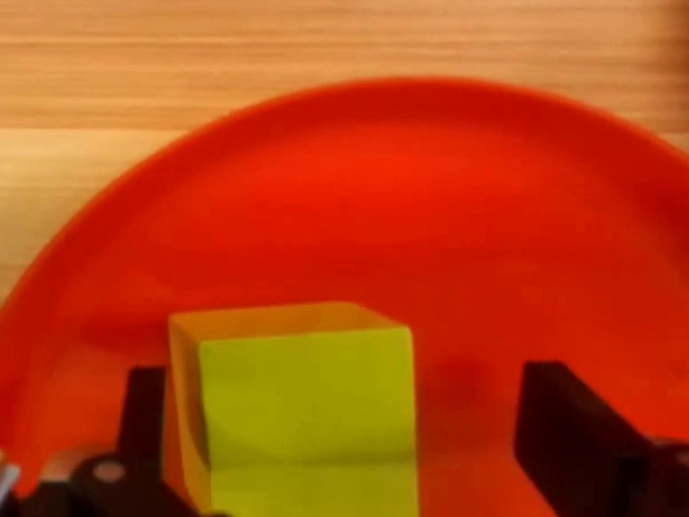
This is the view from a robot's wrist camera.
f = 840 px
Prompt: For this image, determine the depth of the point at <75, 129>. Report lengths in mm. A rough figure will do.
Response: approx. 174 mm

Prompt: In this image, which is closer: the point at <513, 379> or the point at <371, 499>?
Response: the point at <371, 499>

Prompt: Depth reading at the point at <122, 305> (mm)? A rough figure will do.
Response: approx. 179 mm

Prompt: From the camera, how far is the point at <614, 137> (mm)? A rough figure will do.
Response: approx. 165 mm

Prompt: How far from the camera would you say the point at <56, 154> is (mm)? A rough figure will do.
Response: approx. 175 mm

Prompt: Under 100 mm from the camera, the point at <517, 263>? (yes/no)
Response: no

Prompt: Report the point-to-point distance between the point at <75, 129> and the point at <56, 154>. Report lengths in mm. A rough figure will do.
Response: approx. 7 mm

